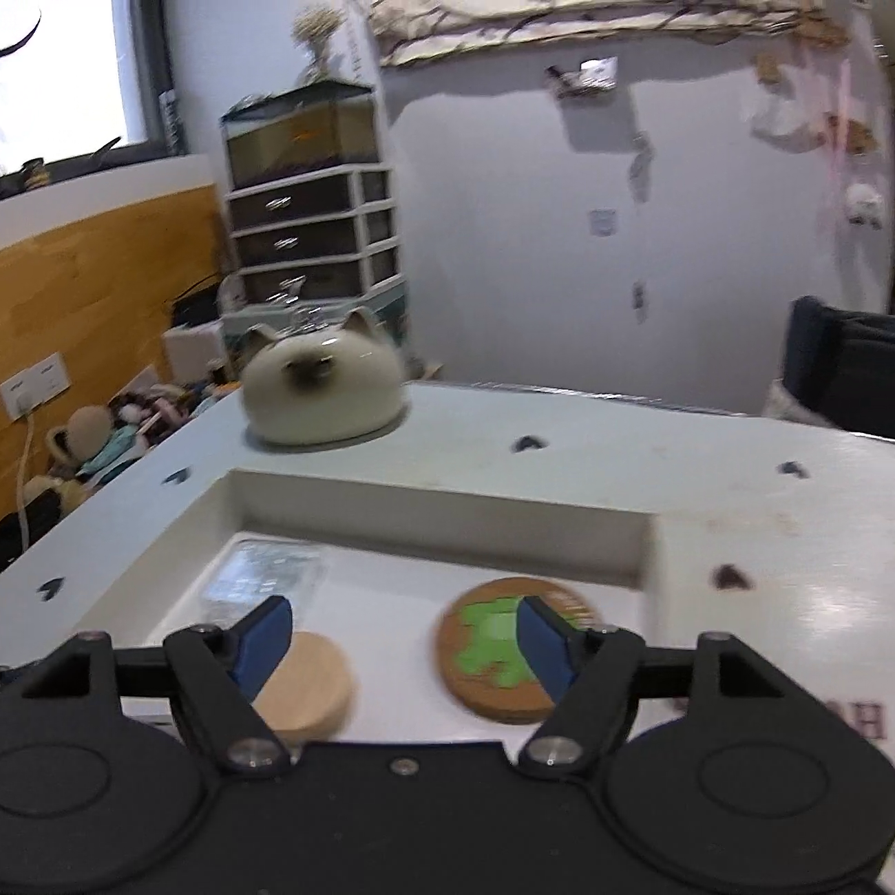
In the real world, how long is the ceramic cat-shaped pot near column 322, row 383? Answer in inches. 6.7 inches
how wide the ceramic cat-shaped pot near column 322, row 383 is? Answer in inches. 4.7 inches
